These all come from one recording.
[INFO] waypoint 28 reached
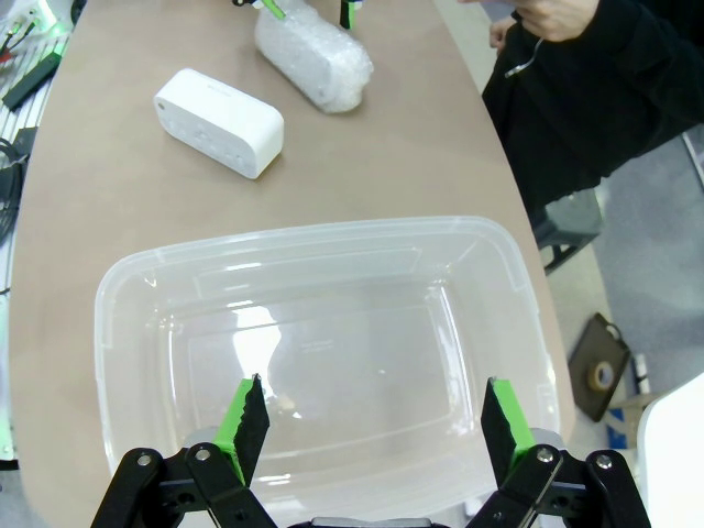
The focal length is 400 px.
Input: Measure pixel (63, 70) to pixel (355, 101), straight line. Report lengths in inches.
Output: That's roughly 16.7 inches.
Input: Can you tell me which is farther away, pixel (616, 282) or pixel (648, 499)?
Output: Pixel (616, 282), I'd say.
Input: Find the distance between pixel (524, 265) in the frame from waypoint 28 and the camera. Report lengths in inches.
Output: Estimated at 12.1 inches.
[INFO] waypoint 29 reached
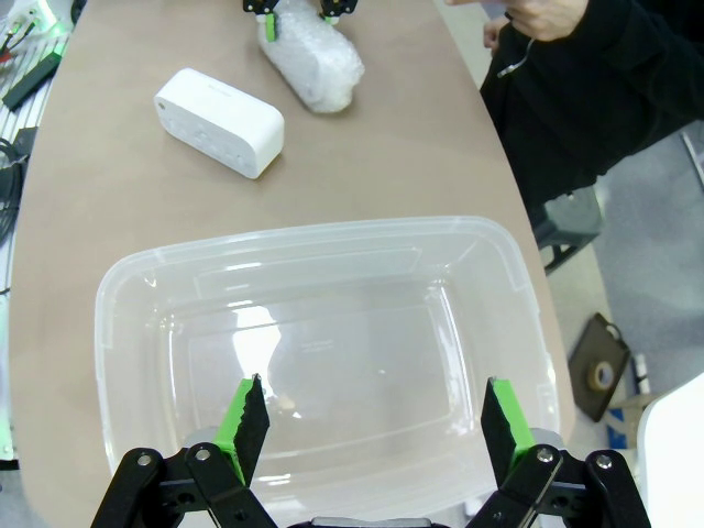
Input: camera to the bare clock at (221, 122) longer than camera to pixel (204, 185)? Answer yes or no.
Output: No
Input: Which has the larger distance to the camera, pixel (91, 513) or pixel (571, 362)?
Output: Pixel (571, 362).
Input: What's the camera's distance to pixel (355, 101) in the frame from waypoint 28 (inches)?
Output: I'd say 16.9 inches.
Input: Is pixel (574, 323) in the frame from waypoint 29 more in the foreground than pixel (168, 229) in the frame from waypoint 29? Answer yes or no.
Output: No
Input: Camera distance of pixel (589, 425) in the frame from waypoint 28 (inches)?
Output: It's roughly 51.4 inches from the lens.
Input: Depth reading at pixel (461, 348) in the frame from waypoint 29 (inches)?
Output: 15.0 inches or so.
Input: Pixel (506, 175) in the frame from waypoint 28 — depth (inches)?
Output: Somewhere near 18.2 inches.
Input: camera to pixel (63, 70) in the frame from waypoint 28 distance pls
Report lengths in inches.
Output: I'd say 16.1 inches.
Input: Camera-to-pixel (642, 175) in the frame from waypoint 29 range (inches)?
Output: Maybe 72.8 inches.
